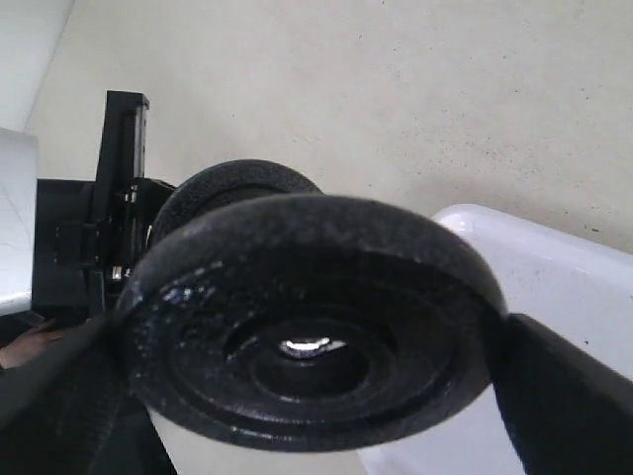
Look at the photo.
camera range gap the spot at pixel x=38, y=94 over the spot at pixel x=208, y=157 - 25.3 centimeters
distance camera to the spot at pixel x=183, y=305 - 8.6 centimeters
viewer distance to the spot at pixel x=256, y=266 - 8.1 centimeters
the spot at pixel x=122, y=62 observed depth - 59.4 centimeters
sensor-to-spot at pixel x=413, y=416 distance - 7.4 centimeters
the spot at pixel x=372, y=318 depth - 9.0 centimeters
